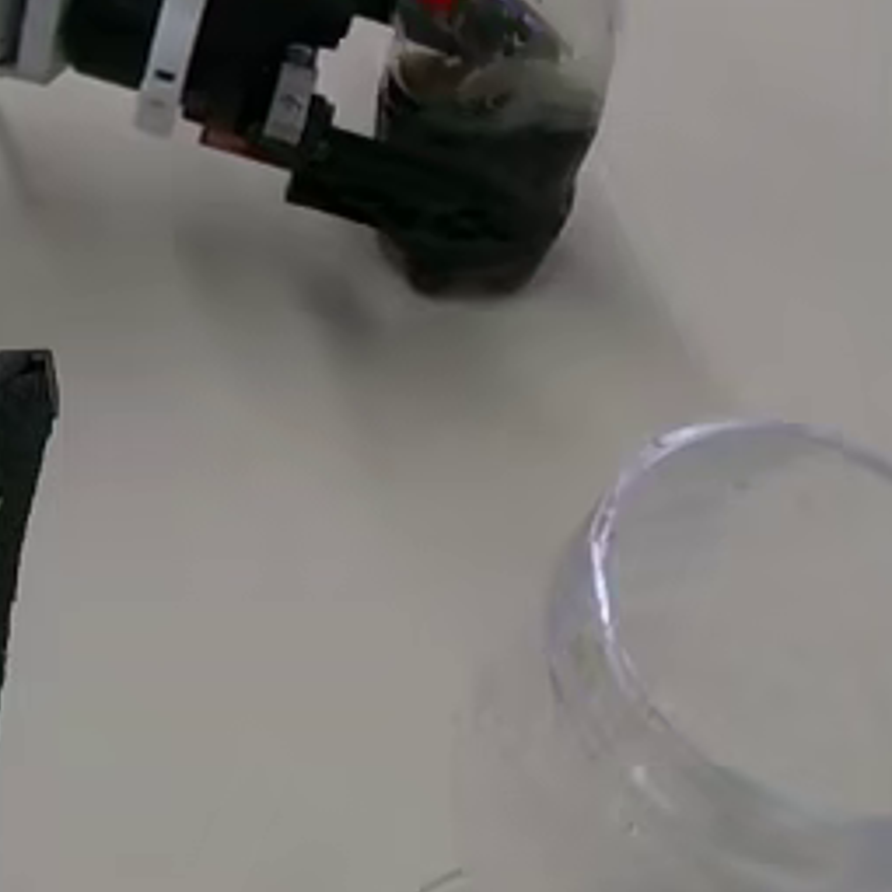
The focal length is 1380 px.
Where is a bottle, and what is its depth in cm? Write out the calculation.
Pixel: (508, 8)
Edges: (393, 26), (609, 69)
Size in the image = √((609 − 393)² + (69 − 26)²) = 220 px
True size ≈ 6.1 cm
Distance = focal length × true size / size in the image = 1380 × 6.1 / 220 = 38.3 cm
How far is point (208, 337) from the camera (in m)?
0.41
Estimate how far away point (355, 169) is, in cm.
38.7
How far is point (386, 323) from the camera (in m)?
0.42
